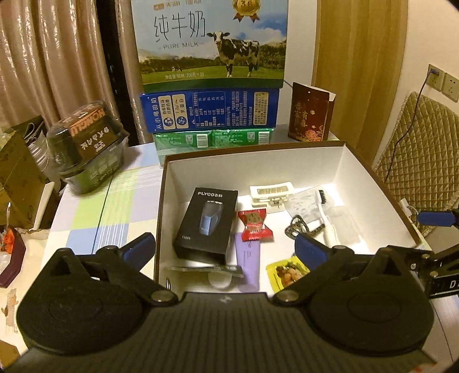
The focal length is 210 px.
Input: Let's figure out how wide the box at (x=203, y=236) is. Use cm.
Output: Around 7.8 cm, I'd say.
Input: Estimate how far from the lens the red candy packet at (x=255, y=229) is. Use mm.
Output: 344 mm.
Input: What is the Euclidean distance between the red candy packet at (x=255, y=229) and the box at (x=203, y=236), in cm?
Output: 8.8 cm or so.
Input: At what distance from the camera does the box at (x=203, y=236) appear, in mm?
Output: The depth is 315 mm.
